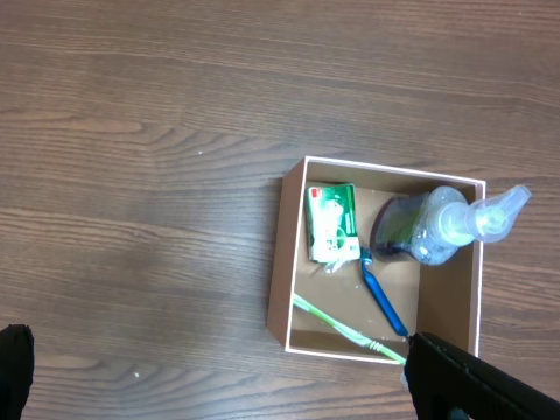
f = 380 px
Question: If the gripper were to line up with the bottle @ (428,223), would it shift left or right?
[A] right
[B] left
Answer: A

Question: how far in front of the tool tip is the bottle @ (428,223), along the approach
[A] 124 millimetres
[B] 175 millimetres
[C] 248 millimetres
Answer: C

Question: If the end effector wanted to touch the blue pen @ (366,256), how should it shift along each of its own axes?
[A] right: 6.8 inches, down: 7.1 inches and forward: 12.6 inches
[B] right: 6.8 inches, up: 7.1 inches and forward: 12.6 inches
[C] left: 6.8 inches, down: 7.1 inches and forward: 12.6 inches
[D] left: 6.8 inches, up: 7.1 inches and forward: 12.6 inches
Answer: A

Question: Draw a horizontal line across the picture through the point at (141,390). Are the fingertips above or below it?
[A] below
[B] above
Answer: B

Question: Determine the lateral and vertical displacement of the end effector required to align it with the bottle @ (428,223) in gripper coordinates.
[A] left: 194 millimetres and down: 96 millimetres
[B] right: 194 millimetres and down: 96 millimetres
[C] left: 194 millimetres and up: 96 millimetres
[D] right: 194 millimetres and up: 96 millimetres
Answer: B

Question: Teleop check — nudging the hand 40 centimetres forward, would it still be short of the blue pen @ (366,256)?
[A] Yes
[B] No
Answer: B

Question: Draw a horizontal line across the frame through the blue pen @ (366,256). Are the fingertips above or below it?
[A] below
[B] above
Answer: A

